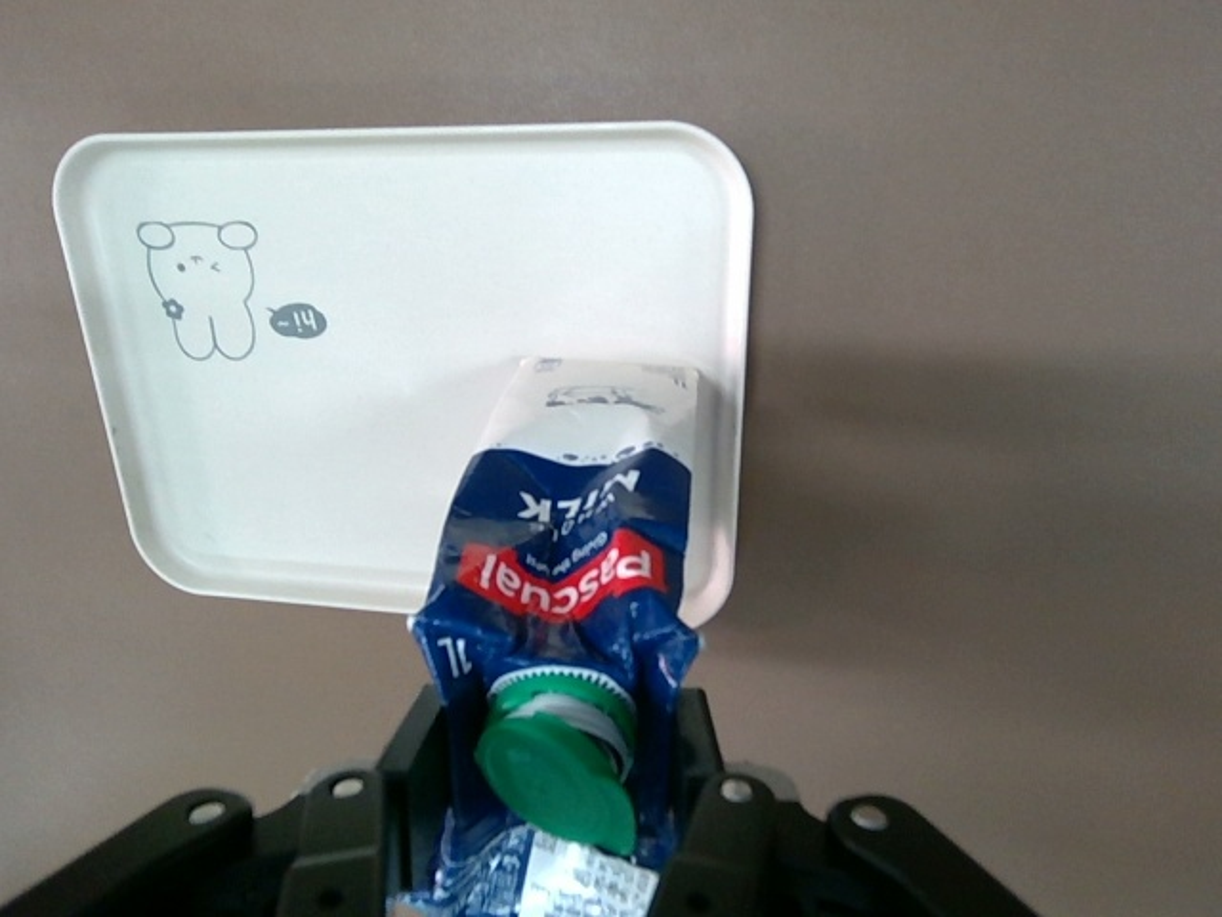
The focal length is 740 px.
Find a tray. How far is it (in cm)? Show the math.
Pixel: (312, 306)
Edge pixels: (403, 128), (403, 612)
Size in the image = 612 - 128 = 484 px
Real size: about 22.3 cm
Depth = focal length * real size / size in the image = 740 * 22.3 / 484 = 34.1 cm
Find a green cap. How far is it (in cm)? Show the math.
Pixel: (548, 768)
Edge pixels: (555, 667), (555, 833)
Size in the image = 833 - 667 = 166 px
Real size: about 3.0 cm
Depth = focal length * real size / size in the image = 740 * 3.0 / 166 = 13.4 cm
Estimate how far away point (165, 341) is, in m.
0.35
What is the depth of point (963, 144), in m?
0.27
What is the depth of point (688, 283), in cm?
30.2
